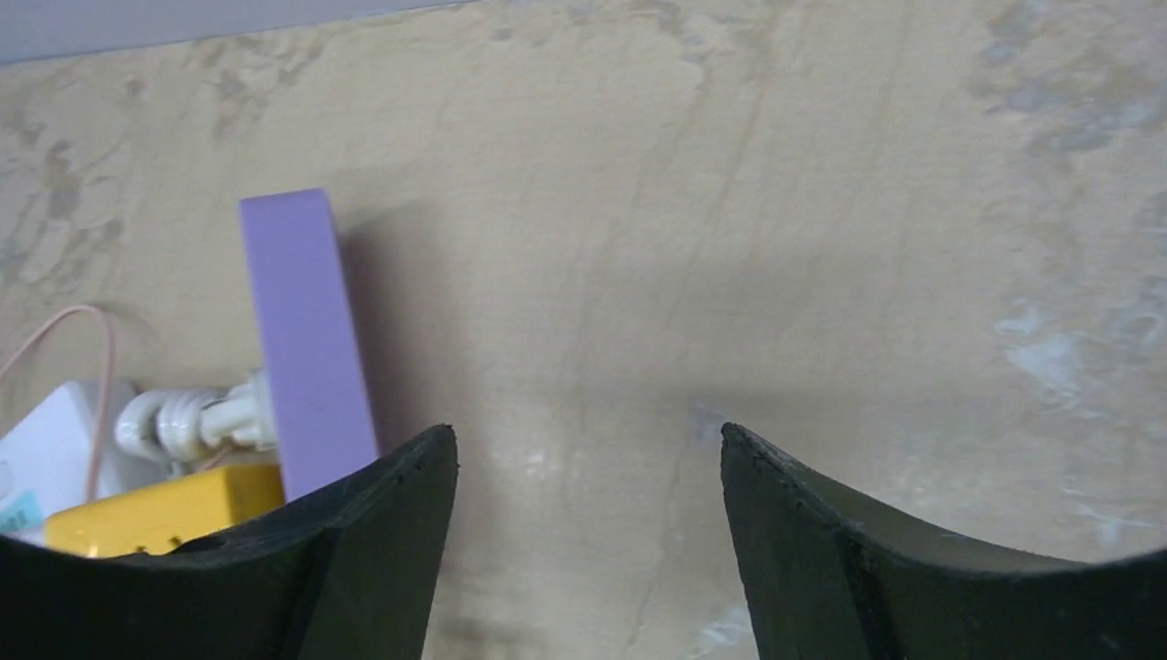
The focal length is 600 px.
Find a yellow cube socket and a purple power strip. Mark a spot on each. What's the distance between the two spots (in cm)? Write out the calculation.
Yellow cube socket: pixel (143, 521), depth ≈ 19.1 cm
Purple power strip: pixel (322, 415), depth ≈ 20.6 cm
Offset across the image ≈ 6.1 cm
Depth offset = 20.6 - 19.1 = 1.5 cm
Distance = √(offset across the image² + depth offset²) = √(6.1² + 1.5²) = 6.3 cm
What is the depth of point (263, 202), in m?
0.220
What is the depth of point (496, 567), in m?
0.235
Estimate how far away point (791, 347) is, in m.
0.212
